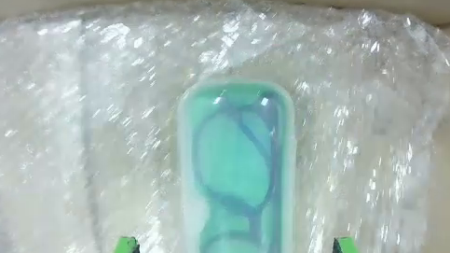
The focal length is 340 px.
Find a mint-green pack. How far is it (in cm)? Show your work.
Pixel: (238, 212)
Edge pixels: (184, 209), (292, 209)
Size in the image = 292 - 184 = 108 px
True size ≈ 6.5 cm
Distance = focal length × true size / size in the image = 340 × 6.5 / 108 = 20.5 cm
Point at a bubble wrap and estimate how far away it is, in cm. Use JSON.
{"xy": [57, 118], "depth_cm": 19.5}
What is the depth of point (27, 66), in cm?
18.4
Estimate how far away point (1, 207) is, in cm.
21.0
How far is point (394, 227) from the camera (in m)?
0.198
